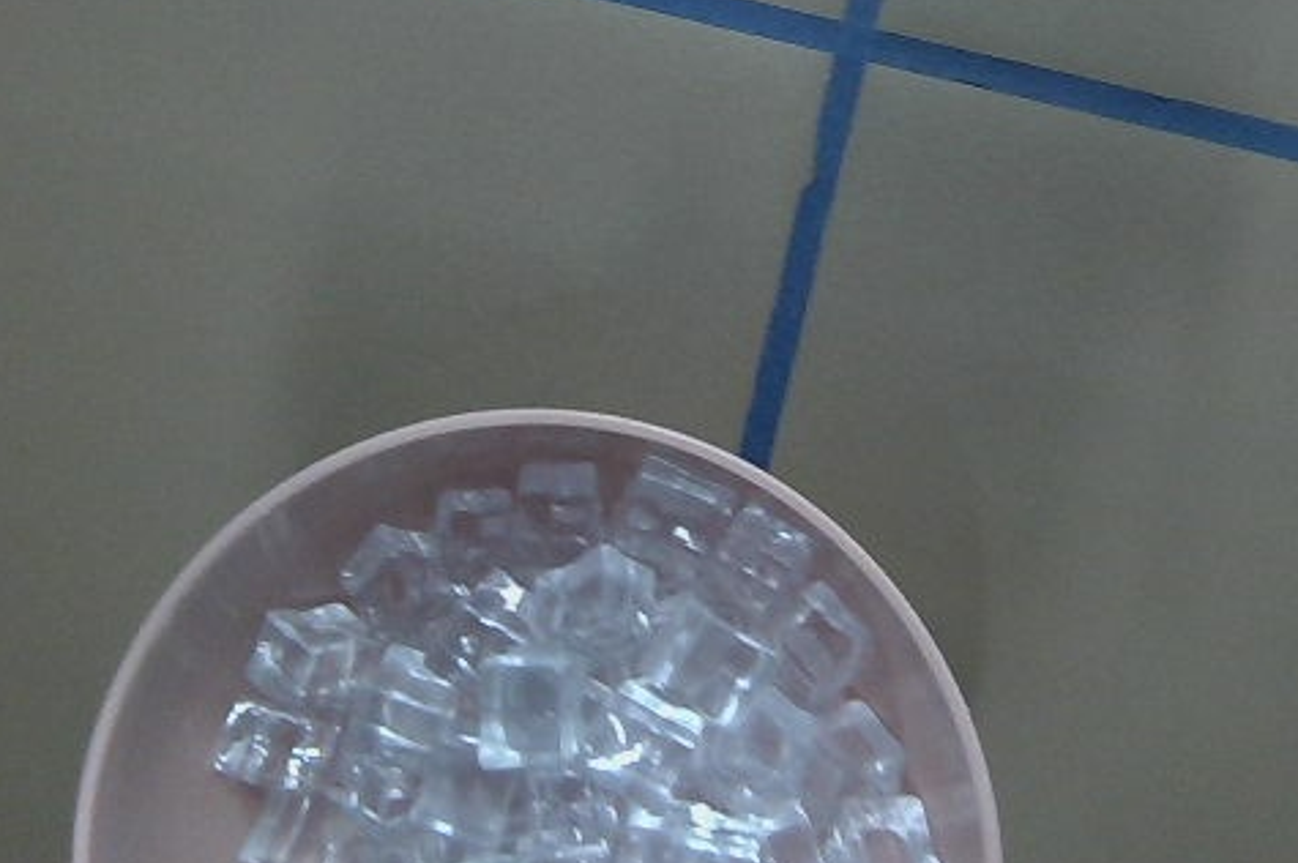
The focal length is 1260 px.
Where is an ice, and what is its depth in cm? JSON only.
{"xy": [307, 656], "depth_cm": 32.4}
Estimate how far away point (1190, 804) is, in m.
0.366
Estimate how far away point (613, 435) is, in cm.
28.4
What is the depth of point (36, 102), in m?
0.385
